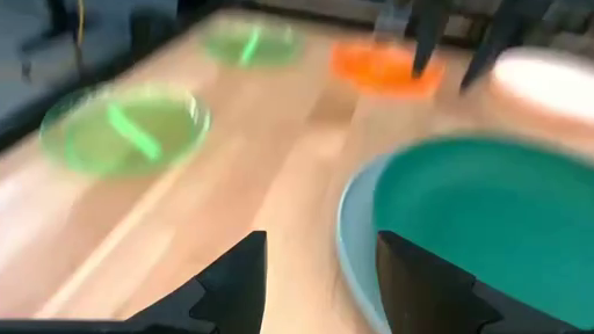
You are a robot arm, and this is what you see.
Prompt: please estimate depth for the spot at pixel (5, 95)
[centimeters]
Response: ~192.1 cm.

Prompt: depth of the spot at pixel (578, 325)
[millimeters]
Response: ~245 mm.

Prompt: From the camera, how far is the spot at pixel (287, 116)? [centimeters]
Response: ~43.0 cm.

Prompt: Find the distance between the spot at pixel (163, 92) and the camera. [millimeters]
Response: ~445 mm.

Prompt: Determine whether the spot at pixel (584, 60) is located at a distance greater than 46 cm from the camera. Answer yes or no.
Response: Yes.

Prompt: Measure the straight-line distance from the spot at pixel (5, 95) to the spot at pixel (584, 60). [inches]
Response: ~94.2 in.

